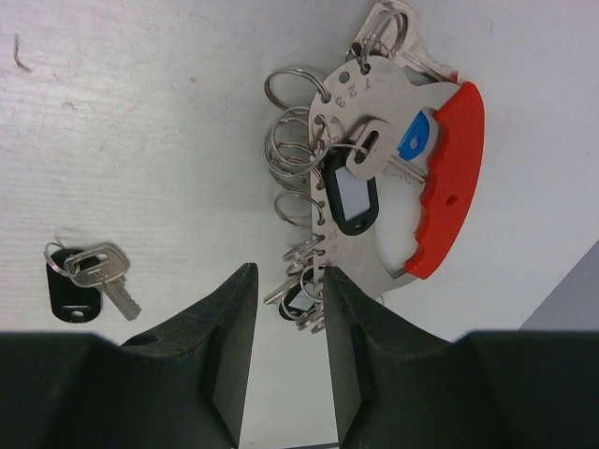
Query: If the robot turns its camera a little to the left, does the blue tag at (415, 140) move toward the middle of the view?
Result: No.
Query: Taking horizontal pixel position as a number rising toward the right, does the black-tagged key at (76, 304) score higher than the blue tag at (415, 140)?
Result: No.
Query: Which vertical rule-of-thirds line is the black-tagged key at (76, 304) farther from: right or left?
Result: Right.
